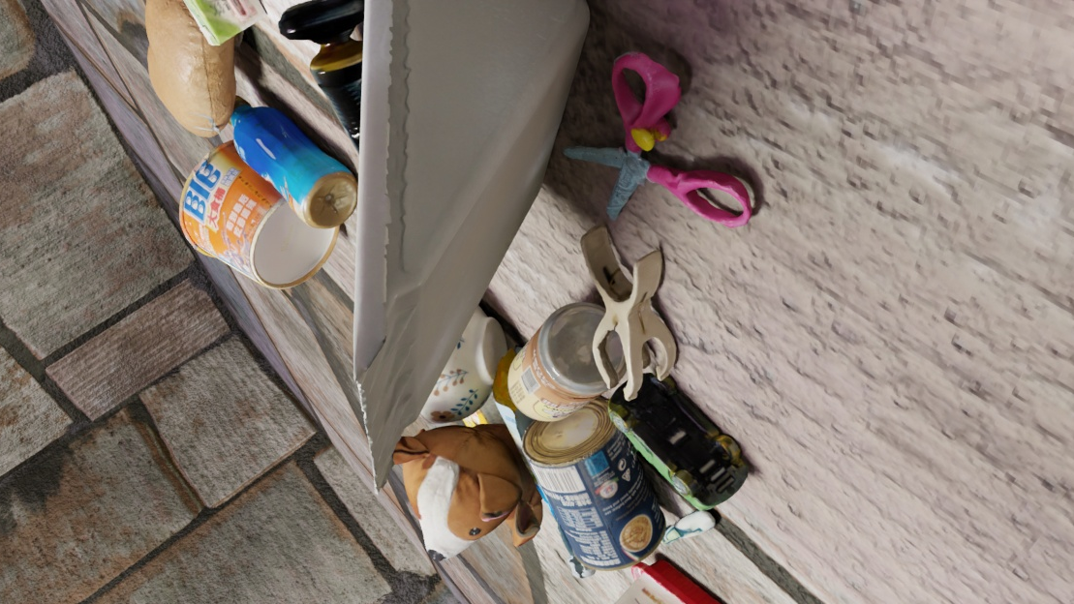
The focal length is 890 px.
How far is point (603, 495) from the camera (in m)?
0.62
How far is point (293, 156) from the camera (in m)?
0.86
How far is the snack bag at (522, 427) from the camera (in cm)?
73.5
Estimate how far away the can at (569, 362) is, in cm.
58.8
